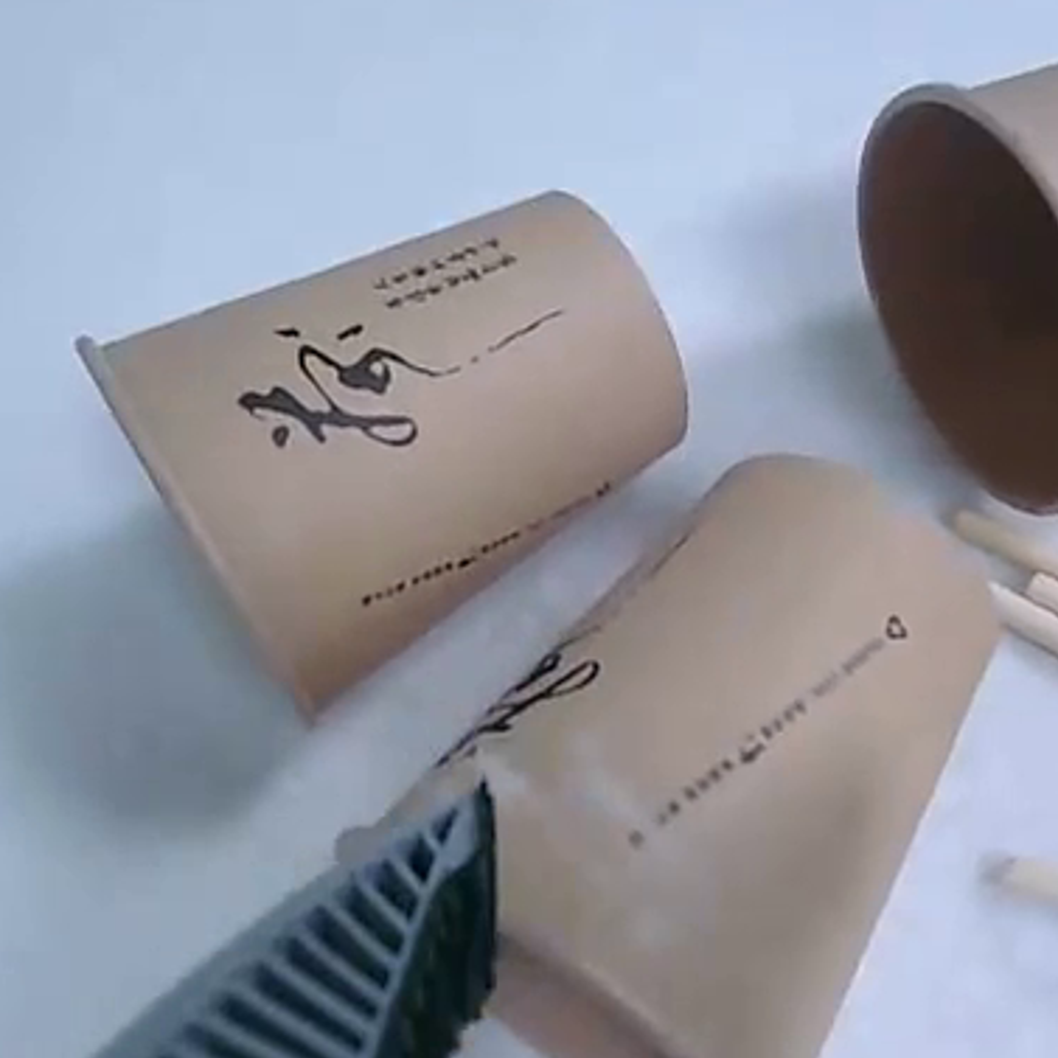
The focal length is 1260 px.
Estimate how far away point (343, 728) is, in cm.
24.0
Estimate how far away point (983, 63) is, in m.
0.289
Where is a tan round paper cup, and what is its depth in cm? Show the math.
Location: (711, 773)
Edge pixels: (498, 704), (900, 863)
Size in the image = √((900 − 498)² + (863 − 704)²) = 432 px
Actual size ≈ 6.0 cm
Distance from the camera = focal length × actual size / size in the image = 1260 × 6.0 / 432 = 17.5 cm
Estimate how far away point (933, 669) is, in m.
0.179
